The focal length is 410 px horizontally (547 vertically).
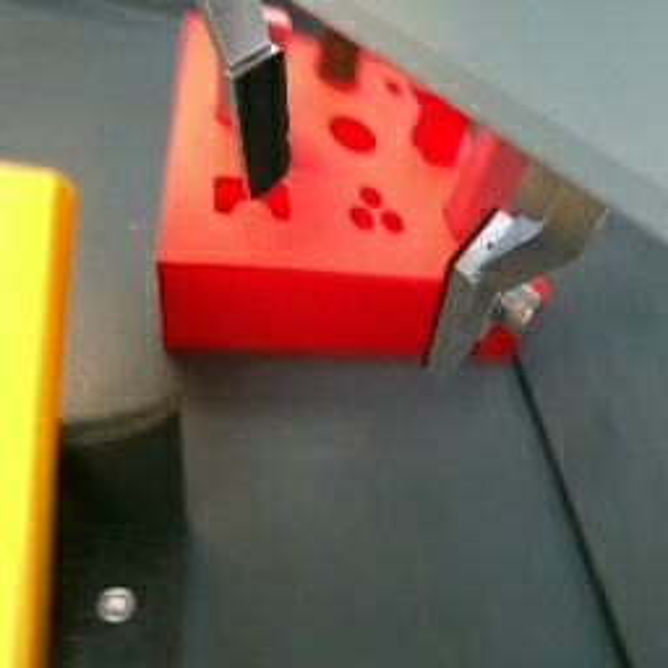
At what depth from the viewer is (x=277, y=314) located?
0.228 m

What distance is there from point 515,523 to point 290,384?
13.7cm

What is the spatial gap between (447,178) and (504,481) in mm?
162

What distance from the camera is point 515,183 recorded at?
23.4 cm

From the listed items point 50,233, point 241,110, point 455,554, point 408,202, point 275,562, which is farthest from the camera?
point 408,202

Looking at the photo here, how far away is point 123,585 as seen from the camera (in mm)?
160

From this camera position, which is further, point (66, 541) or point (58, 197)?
point (66, 541)

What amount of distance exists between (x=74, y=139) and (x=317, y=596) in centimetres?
29.3

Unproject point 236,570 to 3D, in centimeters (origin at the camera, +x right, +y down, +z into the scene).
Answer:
(-4.0, 7.9, 17.9)

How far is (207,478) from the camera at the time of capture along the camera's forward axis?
0.197 m

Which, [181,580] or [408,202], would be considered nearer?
[181,580]

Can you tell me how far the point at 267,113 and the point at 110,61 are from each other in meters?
0.293

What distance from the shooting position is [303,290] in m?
0.220

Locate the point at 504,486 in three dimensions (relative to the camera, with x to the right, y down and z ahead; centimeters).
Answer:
(10.3, 6.6, 23.3)

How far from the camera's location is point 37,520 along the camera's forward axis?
4.67 inches

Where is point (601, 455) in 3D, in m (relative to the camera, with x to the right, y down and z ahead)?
(0.156, 0.052, 0.228)

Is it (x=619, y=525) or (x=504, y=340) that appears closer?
(x=619, y=525)

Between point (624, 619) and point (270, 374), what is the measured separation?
0.203 m

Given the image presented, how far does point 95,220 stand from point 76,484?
164 millimetres

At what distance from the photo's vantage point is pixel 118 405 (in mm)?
205

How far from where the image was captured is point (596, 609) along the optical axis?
208 mm

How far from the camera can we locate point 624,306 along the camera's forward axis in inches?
9.81

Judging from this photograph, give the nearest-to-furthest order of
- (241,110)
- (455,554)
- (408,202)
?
(241,110) < (455,554) < (408,202)
